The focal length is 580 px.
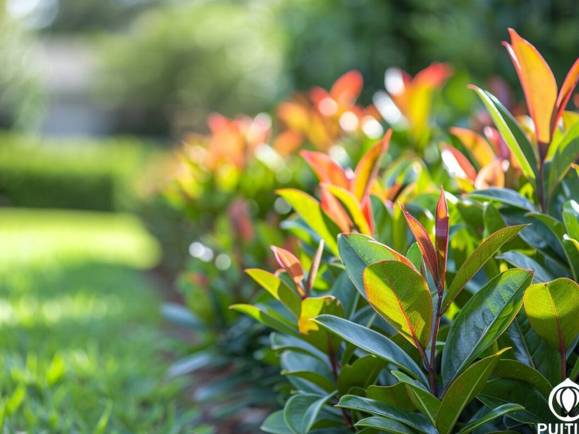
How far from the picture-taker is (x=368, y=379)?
1483 mm

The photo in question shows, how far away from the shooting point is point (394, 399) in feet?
4.47

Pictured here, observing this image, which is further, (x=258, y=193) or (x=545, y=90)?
(x=258, y=193)

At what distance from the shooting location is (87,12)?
139 ft

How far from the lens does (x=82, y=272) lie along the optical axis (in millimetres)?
5539

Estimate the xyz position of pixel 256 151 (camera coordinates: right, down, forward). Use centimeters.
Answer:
(-17, -33, 292)

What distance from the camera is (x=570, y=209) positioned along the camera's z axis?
135 centimetres

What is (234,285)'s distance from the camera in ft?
7.52

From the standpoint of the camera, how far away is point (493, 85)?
8.37 ft

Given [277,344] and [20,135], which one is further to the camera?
[20,135]

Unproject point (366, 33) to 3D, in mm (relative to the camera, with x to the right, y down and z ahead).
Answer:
(510, -1219, 3862)

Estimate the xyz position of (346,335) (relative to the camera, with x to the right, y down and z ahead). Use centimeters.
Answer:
(12, 26, 125)

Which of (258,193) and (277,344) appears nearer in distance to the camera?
(277,344)

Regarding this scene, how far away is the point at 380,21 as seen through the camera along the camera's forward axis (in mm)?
3777

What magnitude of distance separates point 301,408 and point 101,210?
14.0 metres

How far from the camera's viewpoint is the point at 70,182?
1419 centimetres

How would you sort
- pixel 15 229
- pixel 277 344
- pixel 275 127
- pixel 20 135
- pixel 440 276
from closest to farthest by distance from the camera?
pixel 440 276 < pixel 277 344 < pixel 275 127 < pixel 15 229 < pixel 20 135

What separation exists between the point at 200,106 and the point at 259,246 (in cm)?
2477

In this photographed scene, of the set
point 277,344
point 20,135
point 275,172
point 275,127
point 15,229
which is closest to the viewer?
point 277,344

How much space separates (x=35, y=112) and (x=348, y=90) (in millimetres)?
14457

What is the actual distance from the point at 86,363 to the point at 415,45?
2834 mm

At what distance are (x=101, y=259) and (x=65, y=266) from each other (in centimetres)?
92

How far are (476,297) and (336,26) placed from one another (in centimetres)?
300
